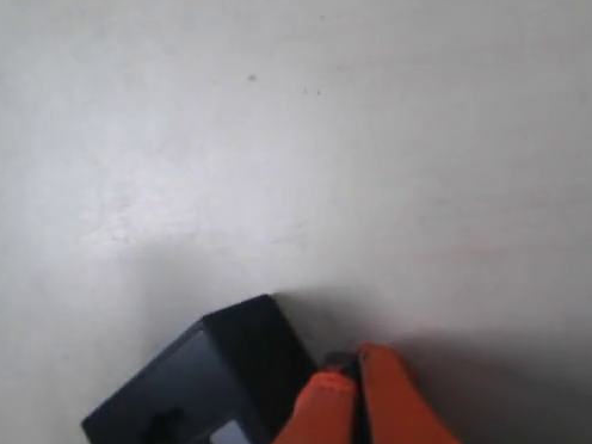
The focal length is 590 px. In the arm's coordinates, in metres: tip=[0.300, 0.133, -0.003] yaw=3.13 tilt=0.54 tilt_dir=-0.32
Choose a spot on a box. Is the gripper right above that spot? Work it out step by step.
Box: at (196, 408)
Going straight down, the gripper lands at: (395, 375)
Offset right in the image ~ -0.029 m
Offset up in the image ~ -0.002 m
Image right, in the arm's axes = (cos(yaw), sin(yaw)) = (cos(3.13), sin(3.13)) = (-1.000, 0.012)
Image up, in the arm's axes = (-sin(yaw), cos(yaw)) = (-0.012, -1.000)
Move = offset right * image right + offset up * image up = -0.029 * (-1.000, 0.012) + (-0.002) * (-0.012, -1.000) = (0.029, 0.002) m
New position = tip + move = (0.300, 0.133) + (0.029, 0.002) = (0.329, 0.135) m
Distance to move = sqrt(0.029**2 + 0.002**2) = 0.029 m
Lined up (within 0.02 m)? 0.029 >= 0.02, so no
